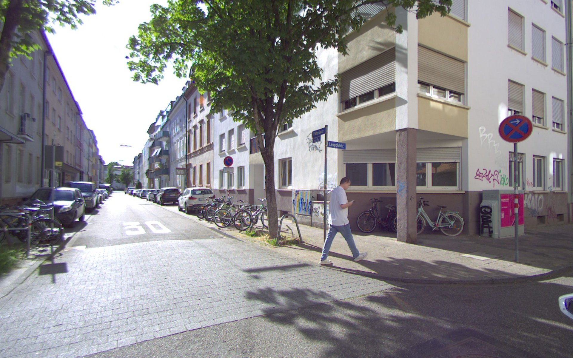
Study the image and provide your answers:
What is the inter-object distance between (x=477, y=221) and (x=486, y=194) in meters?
0.91

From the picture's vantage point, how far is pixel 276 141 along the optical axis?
14567 mm

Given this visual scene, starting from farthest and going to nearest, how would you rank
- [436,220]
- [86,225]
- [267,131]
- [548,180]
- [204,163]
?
[204,163], [548,180], [86,225], [436,220], [267,131]

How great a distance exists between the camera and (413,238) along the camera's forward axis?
27.2 ft

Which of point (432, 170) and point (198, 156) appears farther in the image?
point (198, 156)

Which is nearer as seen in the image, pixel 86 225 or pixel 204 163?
pixel 86 225

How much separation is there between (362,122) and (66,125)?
130 ft

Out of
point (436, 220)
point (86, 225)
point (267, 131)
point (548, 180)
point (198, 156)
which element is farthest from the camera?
point (198, 156)

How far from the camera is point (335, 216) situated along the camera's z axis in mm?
5955

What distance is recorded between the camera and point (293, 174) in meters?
13.2

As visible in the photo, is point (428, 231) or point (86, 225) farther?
point (86, 225)

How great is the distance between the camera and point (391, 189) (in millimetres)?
10249

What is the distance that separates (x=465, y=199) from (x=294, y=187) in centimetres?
617

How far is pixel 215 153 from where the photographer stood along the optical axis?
23423 mm

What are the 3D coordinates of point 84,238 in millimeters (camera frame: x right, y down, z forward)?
(-6004, 1630, 8637)

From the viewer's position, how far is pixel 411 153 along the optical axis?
8.29 metres

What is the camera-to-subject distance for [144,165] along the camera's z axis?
77.8m

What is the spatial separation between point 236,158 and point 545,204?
639 inches

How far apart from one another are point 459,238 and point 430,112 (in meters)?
3.62

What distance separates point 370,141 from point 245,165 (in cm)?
926

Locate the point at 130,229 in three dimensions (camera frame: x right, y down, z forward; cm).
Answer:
(-550, 161, 1021)

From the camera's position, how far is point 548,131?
42.9 feet

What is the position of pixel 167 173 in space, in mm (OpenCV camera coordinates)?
(-18416, -1083, 44736)
